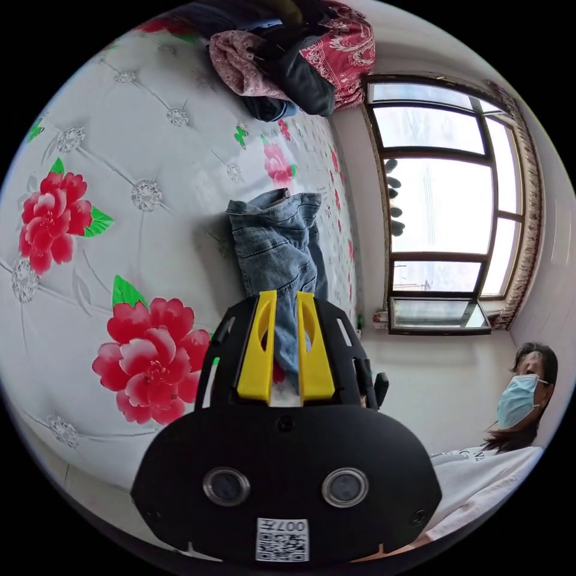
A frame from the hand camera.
Work out whether the jeans @ 273,240 or pixel 156,239 is the more distant one.
(A) the jeans @ 273,240
(B) pixel 156,239
A
How long would a straight line from the jeans @ 273,240 to pixel 185,384 be?
(A) 55.9 cm
(B) 12.0 cm
(C) 20.1 cm
(D) 33.5 cm
C
If I'm looking through this camera, how far away is pixel 395,327?
(A) 43.4 cm
(B) 69.7 cm
(C) 111.9 cm
(D) 179.7 cm
D
Which is the more faraway one, pixel 388,399 or pixel 185,381?
(A) pixel 388,399
(B) pixel 185,381
A
Could you estimate how far pixel 185,384 is from the camera?
(A) 7.3 cm
(B) 3.6 cm
(C) 31.3 cm
(D) 15.2 cm
D
Measured from the camera, is pixel 145,245 farther than pixel 390,291?
(A) Yes
(B) No
B
Checking: how far is pixel 390,291 from pixel 395,327?
(A) 57.7 cm
(B) 179.7 cm
(C) 101.8 cm
A
